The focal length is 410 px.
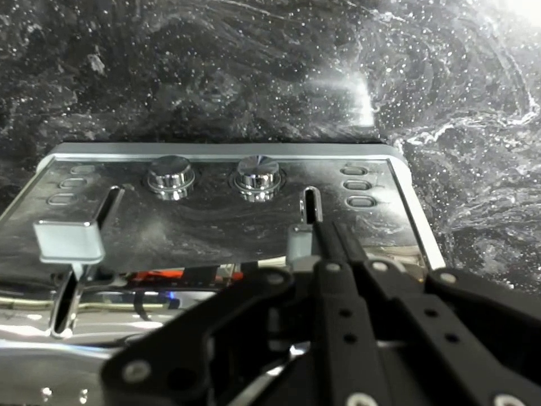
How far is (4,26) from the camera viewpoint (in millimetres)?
263

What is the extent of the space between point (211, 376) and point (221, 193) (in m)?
0.173

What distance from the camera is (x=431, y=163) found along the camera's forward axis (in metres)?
0.325

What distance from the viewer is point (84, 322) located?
0.629 ft

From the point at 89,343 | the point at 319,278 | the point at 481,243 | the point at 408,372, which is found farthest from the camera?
the point at 481,243

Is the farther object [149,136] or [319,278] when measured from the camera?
[149,136]

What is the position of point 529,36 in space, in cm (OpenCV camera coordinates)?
(16.5, -10.7, 27.2)

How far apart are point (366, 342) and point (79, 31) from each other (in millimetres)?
268

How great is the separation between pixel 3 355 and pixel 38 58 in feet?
0.630

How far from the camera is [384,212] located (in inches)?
9.84

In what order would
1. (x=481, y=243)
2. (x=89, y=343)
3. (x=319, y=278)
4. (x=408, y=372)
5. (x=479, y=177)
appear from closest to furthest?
(x=408, y=372) < (x=319, y=278) < (x=89, y=343) < (x=479, y=177) < (x=481, y=243)

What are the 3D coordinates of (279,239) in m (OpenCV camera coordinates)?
(0.005, 0.020, 0.232)

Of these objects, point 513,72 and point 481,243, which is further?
point 481,243

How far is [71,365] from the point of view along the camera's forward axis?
18.9 cm

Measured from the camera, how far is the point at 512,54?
0.278 metres

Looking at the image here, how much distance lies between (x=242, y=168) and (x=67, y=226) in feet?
0.359

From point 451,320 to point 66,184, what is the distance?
9.47 inches

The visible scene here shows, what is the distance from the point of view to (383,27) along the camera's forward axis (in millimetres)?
267

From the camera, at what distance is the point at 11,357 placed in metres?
0.191

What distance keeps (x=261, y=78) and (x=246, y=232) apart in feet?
0.372

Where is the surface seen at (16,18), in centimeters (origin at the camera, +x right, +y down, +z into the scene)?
(-16.3, -11.8, 26.1)

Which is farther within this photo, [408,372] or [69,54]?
[69,54]

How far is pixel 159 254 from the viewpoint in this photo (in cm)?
22.1
